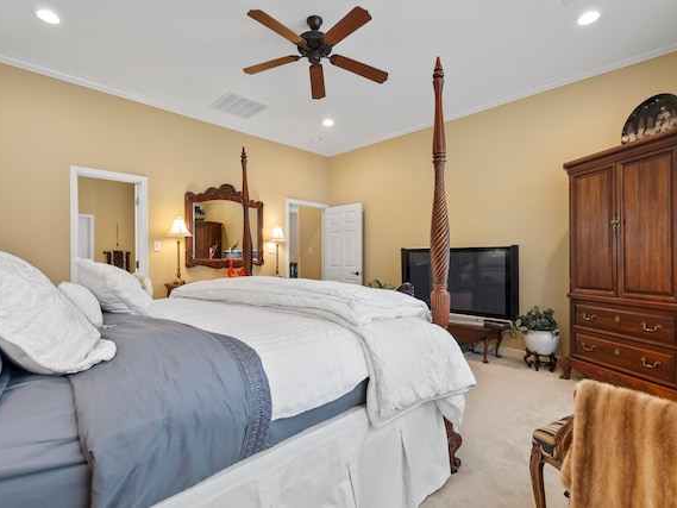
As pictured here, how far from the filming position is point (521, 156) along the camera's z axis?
4.05m

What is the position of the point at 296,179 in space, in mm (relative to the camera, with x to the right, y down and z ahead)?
(-675, -1214, 5721)

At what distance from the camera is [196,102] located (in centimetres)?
425

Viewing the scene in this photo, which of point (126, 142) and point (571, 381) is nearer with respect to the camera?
point (571, 381)

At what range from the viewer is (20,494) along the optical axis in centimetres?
69

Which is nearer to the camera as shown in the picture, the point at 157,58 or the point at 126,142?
the point at 157,58

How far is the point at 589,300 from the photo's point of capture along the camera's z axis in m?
3.10

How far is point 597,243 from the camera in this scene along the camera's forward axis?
305cm

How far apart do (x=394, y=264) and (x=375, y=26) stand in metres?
3.22

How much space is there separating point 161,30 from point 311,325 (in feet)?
9.50

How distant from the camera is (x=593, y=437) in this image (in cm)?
87

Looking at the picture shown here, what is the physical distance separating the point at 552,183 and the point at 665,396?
7.17 ft

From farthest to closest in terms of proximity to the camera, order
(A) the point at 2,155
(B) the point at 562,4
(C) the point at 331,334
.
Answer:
1. (A) the point at 2,155
2. (B) the point at 562,4
3. (C) the point at 331,334

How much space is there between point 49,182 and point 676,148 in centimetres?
532

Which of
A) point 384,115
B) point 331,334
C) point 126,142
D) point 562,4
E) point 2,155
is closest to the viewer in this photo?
point 331,334

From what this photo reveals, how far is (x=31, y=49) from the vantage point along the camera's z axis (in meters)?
3.15

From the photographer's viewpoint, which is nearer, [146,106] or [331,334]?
[331,334]

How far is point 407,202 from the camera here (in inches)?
204

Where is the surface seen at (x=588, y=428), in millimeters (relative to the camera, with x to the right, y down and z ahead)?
(617, 432, 879)

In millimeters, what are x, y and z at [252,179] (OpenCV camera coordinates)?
(-1243, -1087, 5115)

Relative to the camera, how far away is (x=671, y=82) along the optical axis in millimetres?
3170

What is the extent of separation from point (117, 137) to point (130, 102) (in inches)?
17.5

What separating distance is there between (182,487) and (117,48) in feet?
12.0
